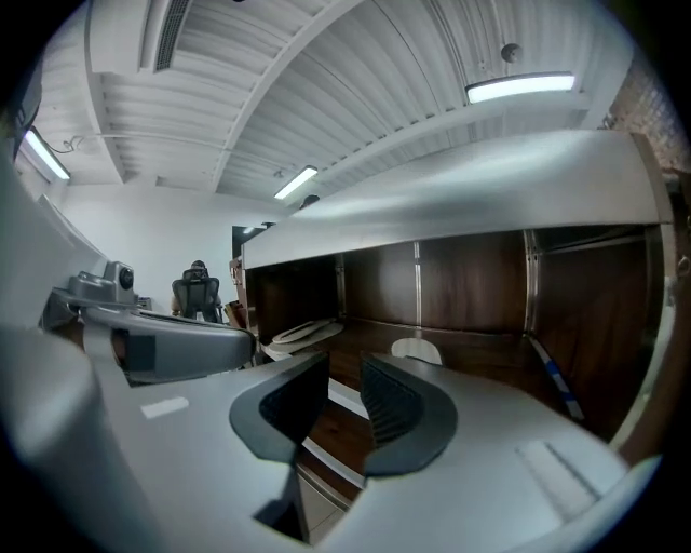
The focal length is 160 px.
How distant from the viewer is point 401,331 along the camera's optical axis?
51.2 cm

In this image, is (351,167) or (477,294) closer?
(477,294)

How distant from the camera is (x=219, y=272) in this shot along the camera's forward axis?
2.612 meters

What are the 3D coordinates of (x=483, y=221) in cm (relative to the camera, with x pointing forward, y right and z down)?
(9.0, 9.9, -3.6)

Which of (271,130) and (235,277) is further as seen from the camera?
(271,130)

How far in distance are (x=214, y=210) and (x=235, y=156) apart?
3.899 ft

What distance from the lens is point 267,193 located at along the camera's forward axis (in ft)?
10.801

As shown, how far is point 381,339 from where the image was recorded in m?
0.455

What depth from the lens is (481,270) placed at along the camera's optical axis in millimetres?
393

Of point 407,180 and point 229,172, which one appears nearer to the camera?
point 407,180

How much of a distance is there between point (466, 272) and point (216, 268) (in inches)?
136.35

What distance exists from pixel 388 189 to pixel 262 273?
46.0cm

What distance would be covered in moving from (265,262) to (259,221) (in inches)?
139.13

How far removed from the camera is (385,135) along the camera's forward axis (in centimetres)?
189.2

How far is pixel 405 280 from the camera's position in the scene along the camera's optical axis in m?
0.557

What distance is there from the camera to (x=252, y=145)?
1.790 m

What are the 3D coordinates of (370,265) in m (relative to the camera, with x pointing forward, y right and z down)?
(0.656, 0.116, -0.036)

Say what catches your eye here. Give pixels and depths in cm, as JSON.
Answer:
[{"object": "pale slipper", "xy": [417, 350], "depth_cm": 29.7}]
